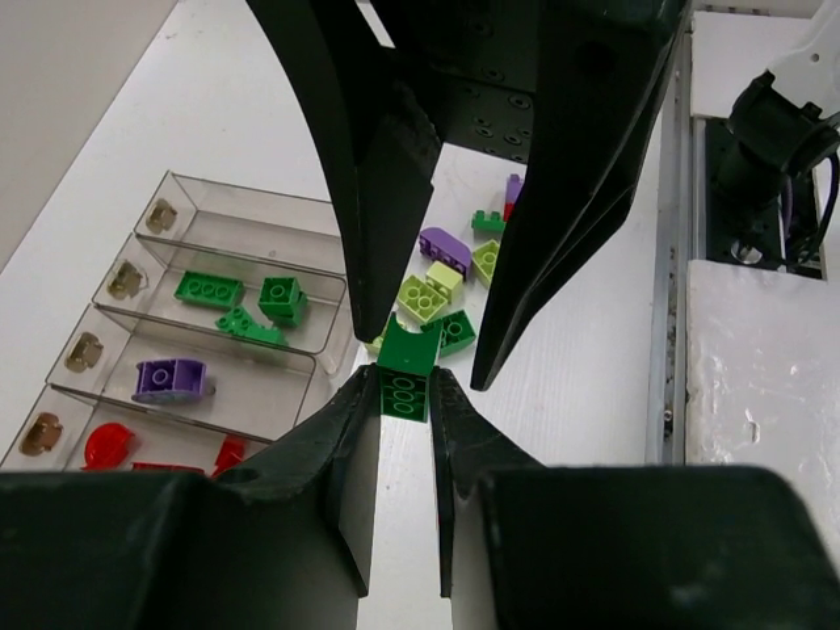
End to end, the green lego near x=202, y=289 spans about 6.9 centimeters.
